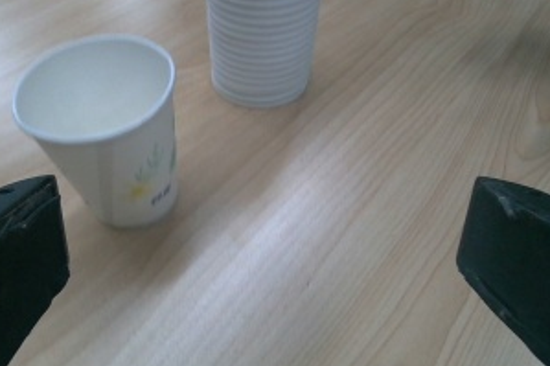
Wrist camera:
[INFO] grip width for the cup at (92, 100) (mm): 61
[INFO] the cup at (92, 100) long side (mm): 92
